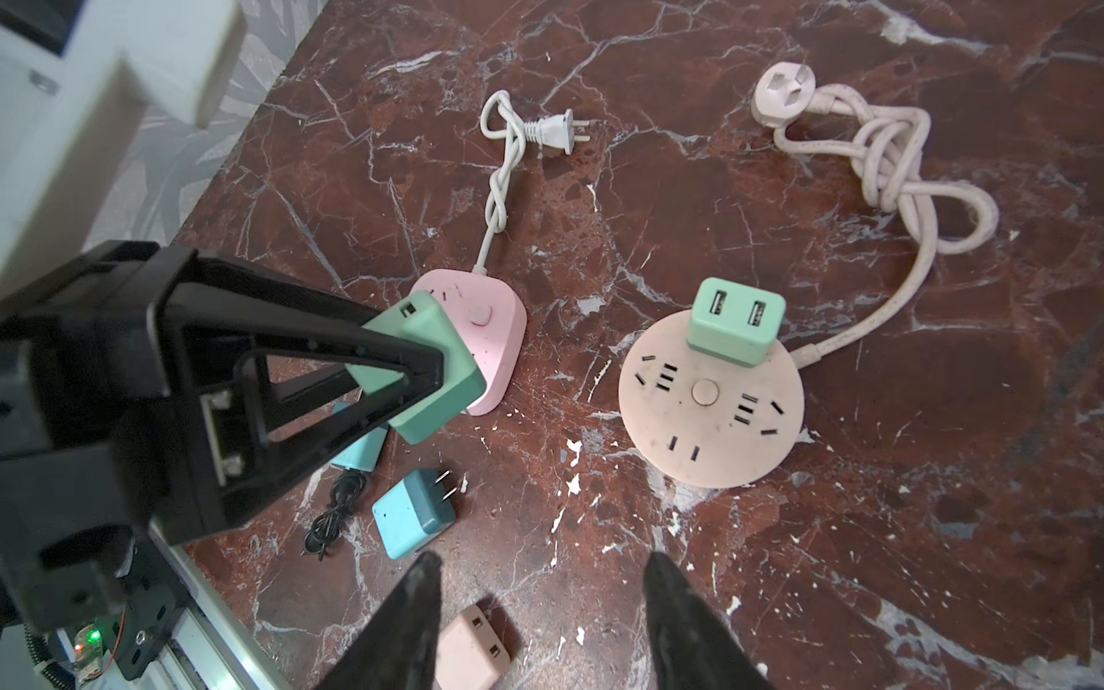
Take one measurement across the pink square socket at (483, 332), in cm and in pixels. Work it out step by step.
True size ≈ 9.5 cm
Edges: (454, 270), (507, 384)
Apparent size = sqrt((507 - 454)^2 + (384 - 270)^2) = 126 px
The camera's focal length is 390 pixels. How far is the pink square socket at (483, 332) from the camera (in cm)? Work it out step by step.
Distance from the camera = focal length * true size / apparent size = 390 * 9.5 / 126 = 29.4 cm
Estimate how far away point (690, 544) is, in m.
0.235
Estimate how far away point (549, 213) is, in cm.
33.4
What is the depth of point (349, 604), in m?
0.290
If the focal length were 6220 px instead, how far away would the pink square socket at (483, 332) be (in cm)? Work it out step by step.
Distance from the camera = focal length * true size / apparent size = 6220 * 9.5 / 126 = 469.0 cm
